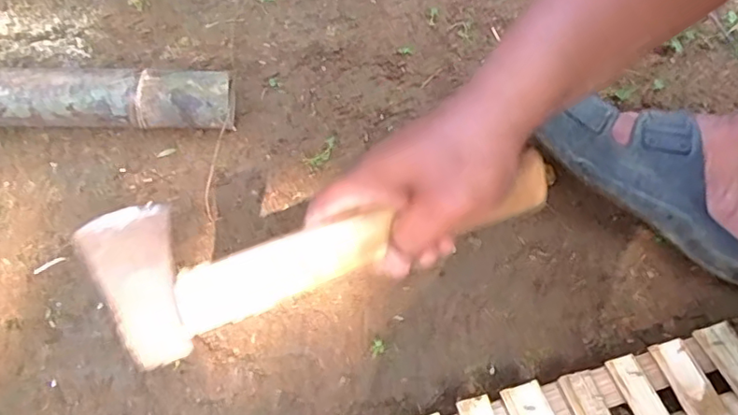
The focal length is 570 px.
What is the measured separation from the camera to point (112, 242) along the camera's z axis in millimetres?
298

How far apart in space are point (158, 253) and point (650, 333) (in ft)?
1.30

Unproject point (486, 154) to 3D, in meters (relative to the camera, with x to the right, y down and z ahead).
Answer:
(0.062, -0.028, 0.305)

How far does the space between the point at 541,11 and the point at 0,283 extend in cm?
44.6

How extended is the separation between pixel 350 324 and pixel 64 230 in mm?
255

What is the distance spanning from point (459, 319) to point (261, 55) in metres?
0.37

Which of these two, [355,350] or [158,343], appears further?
[355,350]

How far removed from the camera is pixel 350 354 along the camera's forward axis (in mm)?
440

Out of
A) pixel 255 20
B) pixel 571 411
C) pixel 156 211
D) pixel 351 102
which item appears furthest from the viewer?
pixel 255 20

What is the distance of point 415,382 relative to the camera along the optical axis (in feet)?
1.42

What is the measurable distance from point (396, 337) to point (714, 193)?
29.5 centimetres

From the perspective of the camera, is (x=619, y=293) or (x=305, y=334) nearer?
(x=305, y=334)

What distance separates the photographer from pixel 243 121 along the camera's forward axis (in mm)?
583

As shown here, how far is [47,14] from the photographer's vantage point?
0.65 metres

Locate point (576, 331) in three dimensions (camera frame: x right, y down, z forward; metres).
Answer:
(0.172, 0.103, 0.475)

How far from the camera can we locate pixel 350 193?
1.091ft

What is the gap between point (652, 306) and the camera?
0.49 metres

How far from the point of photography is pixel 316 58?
2.137ft

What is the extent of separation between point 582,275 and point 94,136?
1.555ft

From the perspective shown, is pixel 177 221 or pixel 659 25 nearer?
pixel 659 25

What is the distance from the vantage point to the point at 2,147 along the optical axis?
539 millimetres

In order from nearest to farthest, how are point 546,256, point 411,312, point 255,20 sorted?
point 411,312 < point 546,256 < point 255,20

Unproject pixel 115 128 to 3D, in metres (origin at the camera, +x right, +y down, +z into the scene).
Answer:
(-0.244, -0.076, 0.550)
